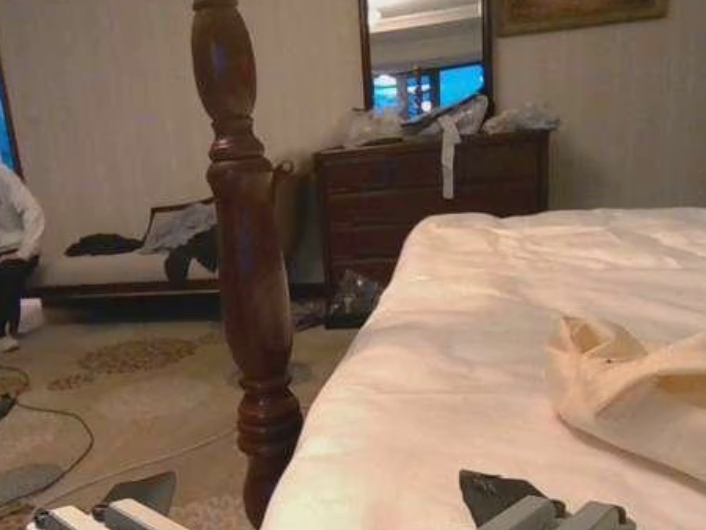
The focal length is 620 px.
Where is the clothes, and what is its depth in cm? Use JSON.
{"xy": [684, 404], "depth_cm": 35.8}
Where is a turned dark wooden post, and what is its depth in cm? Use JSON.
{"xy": [247, 257], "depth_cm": 83.3}
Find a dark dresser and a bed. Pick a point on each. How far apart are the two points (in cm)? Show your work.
Dark dresser: at (433, 198), depth ≈ 322.1 cm
Bed: at (488, 351), depth ≈ 61.1 cm
Offset in the image plane ≈ 94.1 cm
Depth offset = 322.1 - 61.1 = 261.0 cm
Total distance = √(offset in the image plane² + depth offset²) = √(94.1² + 261.0²) = 277.4 cm
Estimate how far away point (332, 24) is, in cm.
354.2
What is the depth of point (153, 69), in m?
3.895
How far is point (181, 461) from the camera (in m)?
1.889
